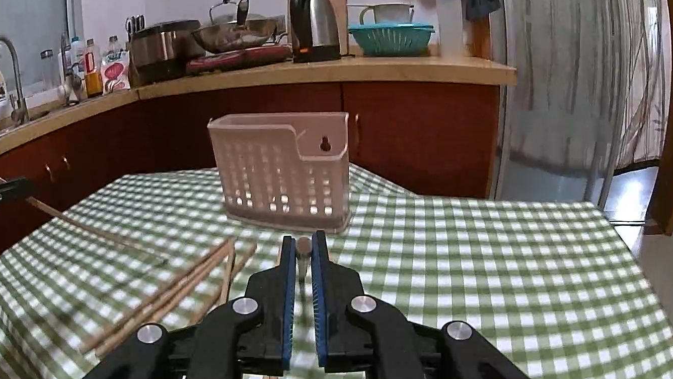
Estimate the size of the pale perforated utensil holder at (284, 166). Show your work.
Real size ≈ 15.7 cm
Opposite edges: (277, 113), (279, 227)
Size in the image = √((279 − 277)² + (227 − 113)²) = 114 px
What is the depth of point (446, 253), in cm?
32.8
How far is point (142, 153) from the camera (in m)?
1.01
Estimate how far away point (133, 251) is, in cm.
38.8
